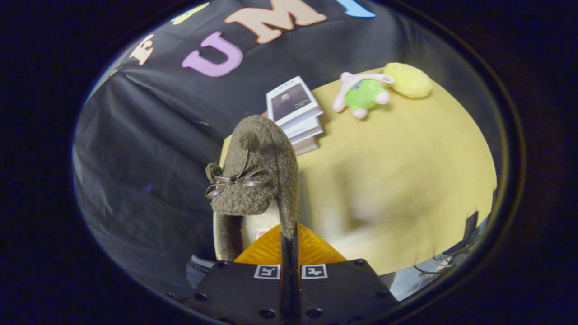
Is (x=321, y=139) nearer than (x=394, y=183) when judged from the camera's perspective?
No

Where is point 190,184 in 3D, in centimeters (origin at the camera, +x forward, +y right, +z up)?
(78.4, -66.1, -11.8)

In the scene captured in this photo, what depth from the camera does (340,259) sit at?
77 mm

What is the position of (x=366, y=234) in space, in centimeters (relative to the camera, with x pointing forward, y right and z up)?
(28.7, 17.4, -17.8)

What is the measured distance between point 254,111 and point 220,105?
0.241 meters

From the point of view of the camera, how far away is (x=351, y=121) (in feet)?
1.466

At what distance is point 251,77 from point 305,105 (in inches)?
20.28

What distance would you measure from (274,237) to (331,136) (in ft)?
1.389

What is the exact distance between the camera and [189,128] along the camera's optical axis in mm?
808

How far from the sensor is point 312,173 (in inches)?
17.30

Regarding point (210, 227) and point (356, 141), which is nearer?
point (356, 141)

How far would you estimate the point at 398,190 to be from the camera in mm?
293

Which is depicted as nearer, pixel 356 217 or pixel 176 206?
pixel 356 217

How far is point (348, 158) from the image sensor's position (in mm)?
404

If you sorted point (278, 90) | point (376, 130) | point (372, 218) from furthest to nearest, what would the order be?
1. point (278, 90)
2. point (376, 130)
3. point (372, 218)

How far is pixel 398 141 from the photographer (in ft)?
1.100

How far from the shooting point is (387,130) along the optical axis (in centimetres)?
36.5

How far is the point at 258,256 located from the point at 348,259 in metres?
0.304

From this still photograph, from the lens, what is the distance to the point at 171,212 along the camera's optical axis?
595mm

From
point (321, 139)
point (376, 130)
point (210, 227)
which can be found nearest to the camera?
point (376, 130)

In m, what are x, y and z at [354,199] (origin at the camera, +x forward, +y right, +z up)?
(0.343, 0.155, -0.090)

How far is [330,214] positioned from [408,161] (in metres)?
0.264

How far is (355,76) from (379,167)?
0.334 m
